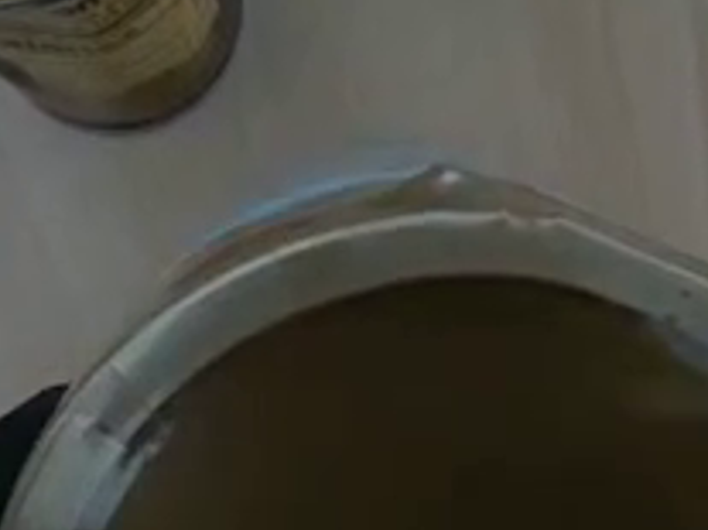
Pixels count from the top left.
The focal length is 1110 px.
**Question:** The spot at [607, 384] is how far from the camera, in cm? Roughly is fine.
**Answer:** 7 centimetres or so.

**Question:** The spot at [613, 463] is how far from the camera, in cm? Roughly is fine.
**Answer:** 7 centimetres or so.

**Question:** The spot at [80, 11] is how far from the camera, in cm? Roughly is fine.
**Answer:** 13 centimetres or so.

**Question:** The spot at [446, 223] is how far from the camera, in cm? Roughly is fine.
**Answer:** 7 centimetres or so.

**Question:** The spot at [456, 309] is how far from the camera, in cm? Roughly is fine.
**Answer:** 7 centimetres or so.

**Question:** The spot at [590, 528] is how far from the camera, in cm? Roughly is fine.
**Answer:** 7 centimetres or so.

